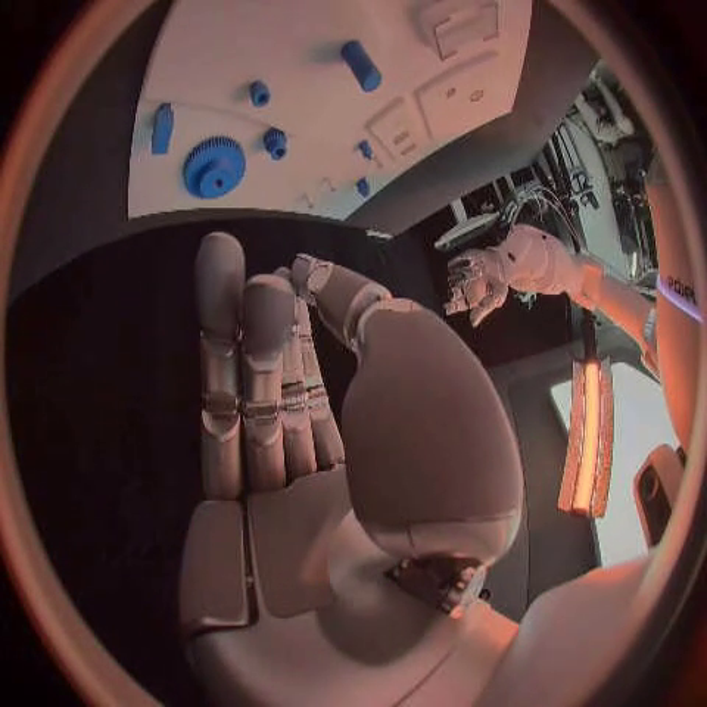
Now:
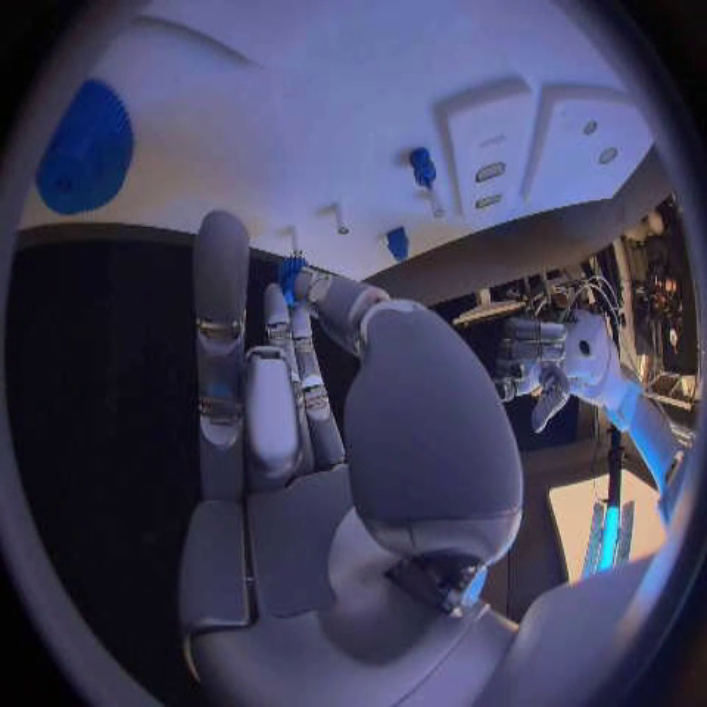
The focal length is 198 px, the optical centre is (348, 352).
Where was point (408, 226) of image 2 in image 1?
[369, 175]
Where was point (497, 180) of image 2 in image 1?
[407, 139]
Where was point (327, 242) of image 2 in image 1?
[323, 198]
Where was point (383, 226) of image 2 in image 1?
[352, 181]
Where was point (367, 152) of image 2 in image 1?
[338, 152]
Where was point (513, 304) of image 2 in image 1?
[489, 216]
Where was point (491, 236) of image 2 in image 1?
[426, 165]
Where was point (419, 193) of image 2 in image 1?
[367, 161]
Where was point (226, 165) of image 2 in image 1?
[279, 173]
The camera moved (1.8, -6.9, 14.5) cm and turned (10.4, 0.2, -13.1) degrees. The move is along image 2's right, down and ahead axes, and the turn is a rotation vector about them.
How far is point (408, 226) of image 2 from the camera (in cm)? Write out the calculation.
In image 1: (369, 175)
Lens distortion: too large to triangulate
Depth by eye ≈ 17.3 cm
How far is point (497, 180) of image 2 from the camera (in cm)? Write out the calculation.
In image 1: (407, 139)
Lens distortion: too large to triangulate
Depth by eye ≈ 10.2 cm
